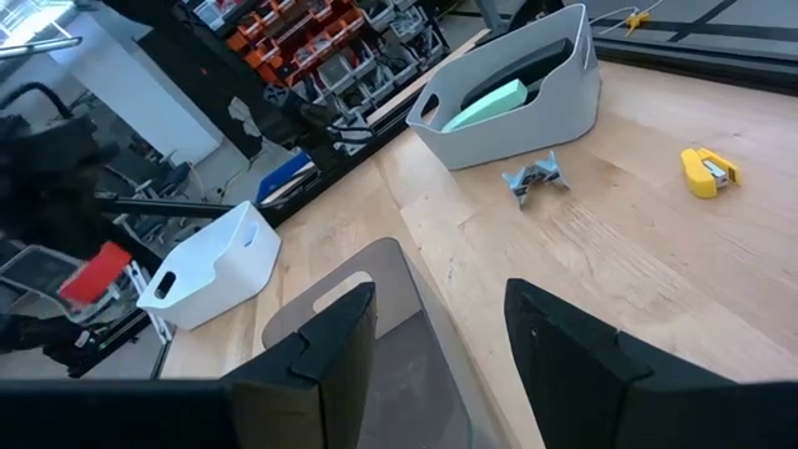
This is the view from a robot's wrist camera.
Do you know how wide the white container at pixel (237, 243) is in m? roughly 0.209 m
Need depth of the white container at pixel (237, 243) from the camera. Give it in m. roughly 0.554 m
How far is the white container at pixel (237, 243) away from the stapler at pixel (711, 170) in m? roughly 0.522 m
